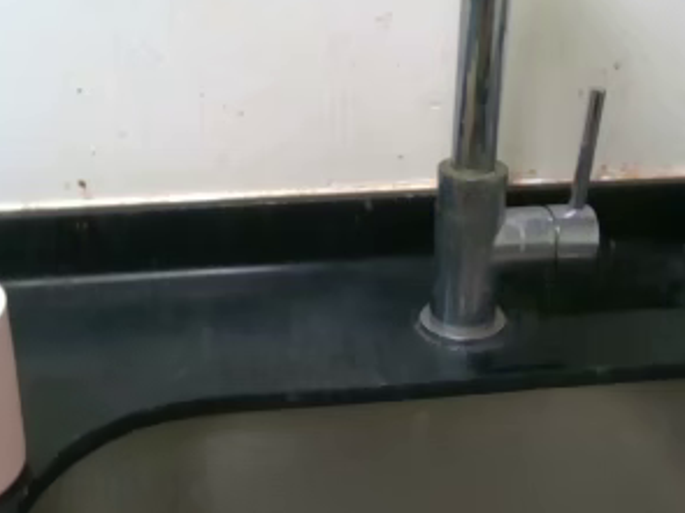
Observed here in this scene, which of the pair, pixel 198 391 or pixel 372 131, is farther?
pixel 372 131

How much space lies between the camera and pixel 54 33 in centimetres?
44.9

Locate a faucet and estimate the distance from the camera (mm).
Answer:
(477, 114), 394 mm

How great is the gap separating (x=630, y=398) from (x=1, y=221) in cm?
39.2

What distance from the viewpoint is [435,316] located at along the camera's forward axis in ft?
1.47

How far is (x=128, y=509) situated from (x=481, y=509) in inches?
7.73

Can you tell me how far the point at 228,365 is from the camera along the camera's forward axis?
41.7 cm

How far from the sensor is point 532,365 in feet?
1.36

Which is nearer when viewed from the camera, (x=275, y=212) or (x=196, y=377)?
(x=196, y=377)

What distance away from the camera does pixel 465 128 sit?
398mm

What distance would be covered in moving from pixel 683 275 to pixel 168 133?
35.0 centimetres

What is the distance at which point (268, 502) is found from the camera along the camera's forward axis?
41.1 cm

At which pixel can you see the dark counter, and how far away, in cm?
(196, 323), 45.6 cm

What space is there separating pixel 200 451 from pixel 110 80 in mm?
228

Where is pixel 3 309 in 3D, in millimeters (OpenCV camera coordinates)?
(-137, 22, 307)

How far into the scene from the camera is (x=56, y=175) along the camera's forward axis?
48.4 cm

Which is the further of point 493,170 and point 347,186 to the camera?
point 347,186

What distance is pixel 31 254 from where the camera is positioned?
19.36 inches

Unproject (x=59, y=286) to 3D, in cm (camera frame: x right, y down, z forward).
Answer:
(-18.4, 2.0, 49.7)
